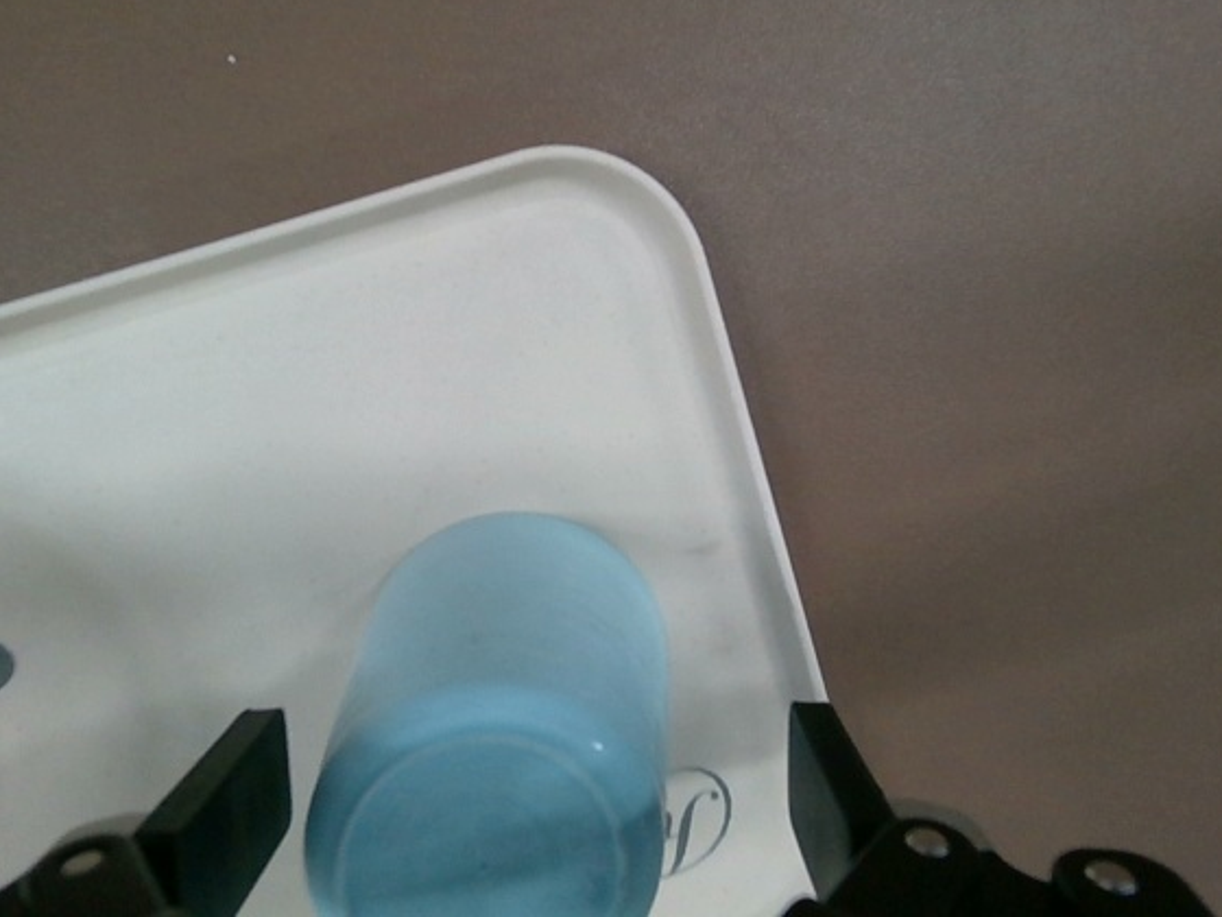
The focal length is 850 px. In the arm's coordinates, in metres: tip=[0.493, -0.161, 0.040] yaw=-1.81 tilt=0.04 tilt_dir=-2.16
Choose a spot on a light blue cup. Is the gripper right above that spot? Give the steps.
Light blue cup: at (496, 715)
Spot straight below the gripper: (542, 722)
Error right in the image ≈ -0.005 m
Error up in the image ≈ 0.020 m
Image right, in the arm's axes = (cos(yaw), sin(yaw)) = (cos(-1.81), sin(-1.81)) = (-0.237, -0.972)
Image up, in the arm's axes = (-sin(yaw), cos(yaw)) = (0.972, -0.237)
Move = error right × image right + error up × image up = -0.005 × (-0.237, -0.972) + 0.020 × (0.972, -0.237) = (0.021, 0.000) m
Goal = tip + move = (0.493, -0.161) + (0.021, 0.000) = (0.514, -0.161) m
Distance to move = √(0.021² + 0.000²) = 0.021 m
Lined up (within 0.02 m)? 0.021 ≥ 0.02, so no
